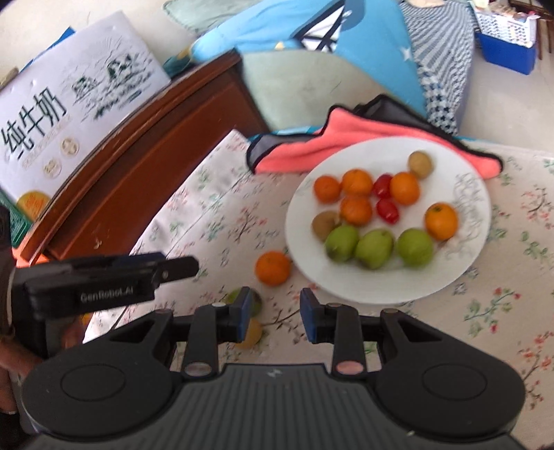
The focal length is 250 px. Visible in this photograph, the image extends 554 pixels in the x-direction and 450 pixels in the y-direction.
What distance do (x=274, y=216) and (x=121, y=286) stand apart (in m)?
0.202

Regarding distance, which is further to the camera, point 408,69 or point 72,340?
point 408,69

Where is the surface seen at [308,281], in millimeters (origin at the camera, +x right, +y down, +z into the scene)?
(32, 43, 227)

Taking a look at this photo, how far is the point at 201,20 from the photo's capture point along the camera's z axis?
53.2 cm

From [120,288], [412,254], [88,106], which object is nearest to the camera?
[120,288]

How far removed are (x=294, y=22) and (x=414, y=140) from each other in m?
0.233

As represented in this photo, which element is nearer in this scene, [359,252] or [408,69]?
[359,252]

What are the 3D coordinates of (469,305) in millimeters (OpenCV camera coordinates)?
(148, 55, 147)

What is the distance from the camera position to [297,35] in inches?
11.34

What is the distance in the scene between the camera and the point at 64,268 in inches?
6.41

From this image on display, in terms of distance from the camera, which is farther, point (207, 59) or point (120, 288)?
point (207, 59)

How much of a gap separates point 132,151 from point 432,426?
41.7cm

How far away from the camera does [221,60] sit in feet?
1.218

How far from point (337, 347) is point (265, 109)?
1.631ft

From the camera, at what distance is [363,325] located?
3.40 inches

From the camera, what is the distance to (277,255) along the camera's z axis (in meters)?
0.235

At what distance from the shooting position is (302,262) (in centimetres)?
23.0

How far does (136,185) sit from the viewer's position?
0.352 metres

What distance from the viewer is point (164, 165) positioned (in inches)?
14.84

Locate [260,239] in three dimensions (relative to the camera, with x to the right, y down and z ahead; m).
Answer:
(-0.013, 0.007, 0.290)

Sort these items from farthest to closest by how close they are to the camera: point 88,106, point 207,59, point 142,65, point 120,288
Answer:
point 207,59, point 142,65, point 88,106, point 120,288

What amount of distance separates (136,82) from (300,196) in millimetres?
351

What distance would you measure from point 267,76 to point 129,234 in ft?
1.169
